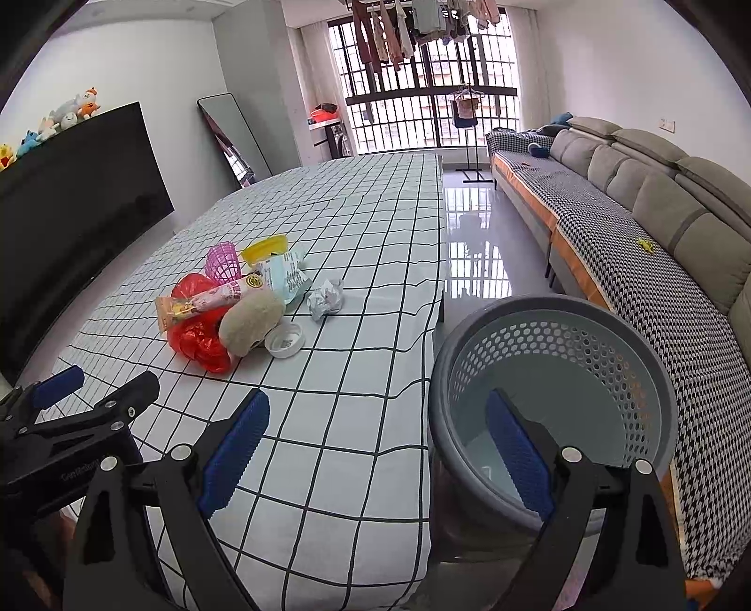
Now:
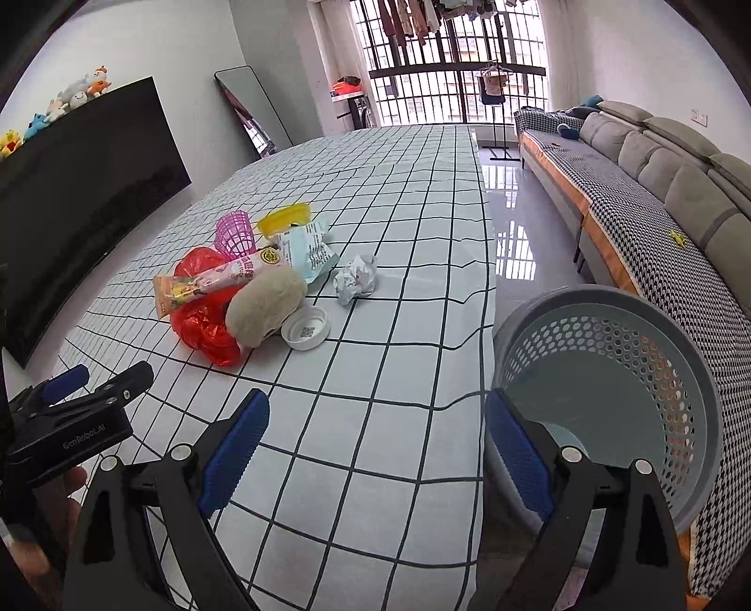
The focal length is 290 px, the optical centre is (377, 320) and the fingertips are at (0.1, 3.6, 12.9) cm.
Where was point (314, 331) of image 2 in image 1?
[291, 343]
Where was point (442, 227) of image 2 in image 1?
[402, 252]
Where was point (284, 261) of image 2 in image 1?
[265, 285]
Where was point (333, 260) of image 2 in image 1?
[307, 284]
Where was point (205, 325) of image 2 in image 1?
[201, 338]
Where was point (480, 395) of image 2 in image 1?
[421, 382]
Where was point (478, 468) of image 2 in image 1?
[421, 439]
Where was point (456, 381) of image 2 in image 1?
[406, 375]
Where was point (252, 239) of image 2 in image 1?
[238, 266]
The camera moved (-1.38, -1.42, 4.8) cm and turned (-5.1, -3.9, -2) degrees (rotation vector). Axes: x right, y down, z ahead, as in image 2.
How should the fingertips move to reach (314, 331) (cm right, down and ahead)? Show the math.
Same point in image 1: (291, 343)
Lens distortion: small
Corrected for the turn = (291, 343) rotated by (5.1, 3.9, 2) degrees = (312, 314)
Shift in y = 314 - 331 = -17 px
Pixels from centre = 314 - 320 = -6 px
Depth = (focal length * move down - pixels from centre * move ahead) / shift = (290 * (-1.42) - (-6) * 4.8) / (-17) = (-411.8 - (-28.8)) / (-17) = -383 / (-17) = 22.5 cm
Right of the camera = (x - centre x) * depth / focal length = (314 - 377) * 22.5 / 290 = -4.9 cm
Down from the camera = (y - centre y) * depth / focal length = (331 - 320) * 22.5 / 290 = 0.9 cm
From the fingertips = (right, down, depth) - fingertips = (-4.9, 0.9, 22.5) - (0.1, 3.6, 12.9) = (-5.0, -2.7, 9.6) cm
If I closed now, would that point be between the fingertips? no
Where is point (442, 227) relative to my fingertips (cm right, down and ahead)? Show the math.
Same point in image 1: (402, 252)
Lens distortion: too large to triangulate
Depth by eye: about 31.2 cm
Right of the camera: about 7.5 cm
Down from the camera: about -10.6 cm
From the fingertips = (right, down, depth) - fingertips = (7.5, -10.6, 31.2) - (0.1, 3.6, 12.9) = (7.4, -14.2, 18.3) cm
If I closed now, would that point be between the fingertips? no
